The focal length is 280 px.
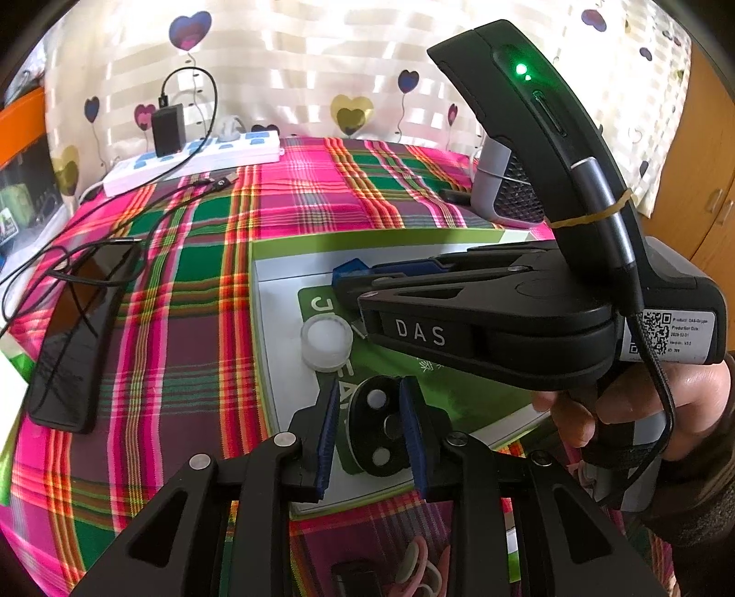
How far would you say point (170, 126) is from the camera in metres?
0.229

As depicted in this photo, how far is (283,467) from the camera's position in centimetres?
6.7

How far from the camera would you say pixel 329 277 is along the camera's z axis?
0.189 meters

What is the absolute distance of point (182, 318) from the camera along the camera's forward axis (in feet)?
0.495

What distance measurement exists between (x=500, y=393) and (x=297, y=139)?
42.9 cm

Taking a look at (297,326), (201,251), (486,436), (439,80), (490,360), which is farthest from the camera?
(439,80)

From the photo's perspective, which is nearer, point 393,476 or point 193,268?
point 393,476

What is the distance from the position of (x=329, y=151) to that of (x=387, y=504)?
40.9 cm

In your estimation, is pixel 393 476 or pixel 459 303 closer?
pixel 459 303

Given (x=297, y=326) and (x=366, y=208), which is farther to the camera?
(x=366, y=208)

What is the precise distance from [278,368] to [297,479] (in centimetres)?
8.6

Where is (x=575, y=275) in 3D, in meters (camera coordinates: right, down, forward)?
(0.059, -0.010, 0.063)

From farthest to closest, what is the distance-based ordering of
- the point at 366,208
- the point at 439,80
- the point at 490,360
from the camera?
the point at 439,80, the point at 366,208, the point at 490,360

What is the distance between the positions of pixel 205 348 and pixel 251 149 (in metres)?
0.269

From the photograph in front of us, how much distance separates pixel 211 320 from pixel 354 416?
10.8 centimetres

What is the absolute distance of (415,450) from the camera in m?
0.077

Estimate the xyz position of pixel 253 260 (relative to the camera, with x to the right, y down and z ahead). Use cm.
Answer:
(-6.7, -3.1, 15.7)

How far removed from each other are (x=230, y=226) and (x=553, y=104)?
23.4cm

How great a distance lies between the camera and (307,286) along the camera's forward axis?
18.2cm

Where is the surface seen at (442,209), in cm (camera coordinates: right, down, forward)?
(7.9, -10.7, 27.5)

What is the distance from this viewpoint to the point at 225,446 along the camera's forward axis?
4.44 inches

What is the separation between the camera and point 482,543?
0.039 metres

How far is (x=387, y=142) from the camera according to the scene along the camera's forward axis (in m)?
0.425
